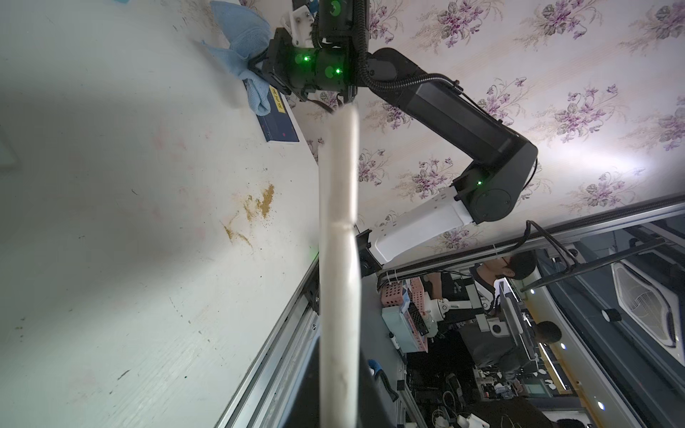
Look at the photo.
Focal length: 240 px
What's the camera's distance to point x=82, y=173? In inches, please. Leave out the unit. 9.6
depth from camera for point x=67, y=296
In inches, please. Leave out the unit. 8.2
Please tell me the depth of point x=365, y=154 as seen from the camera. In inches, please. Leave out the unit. 31.2
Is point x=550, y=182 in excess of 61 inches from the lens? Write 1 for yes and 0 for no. 0
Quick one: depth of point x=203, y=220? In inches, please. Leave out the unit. 13.7
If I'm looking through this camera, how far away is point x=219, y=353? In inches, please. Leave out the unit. 12.2
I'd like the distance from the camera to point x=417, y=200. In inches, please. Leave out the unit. 31.6
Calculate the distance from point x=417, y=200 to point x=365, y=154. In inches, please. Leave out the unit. 8.8
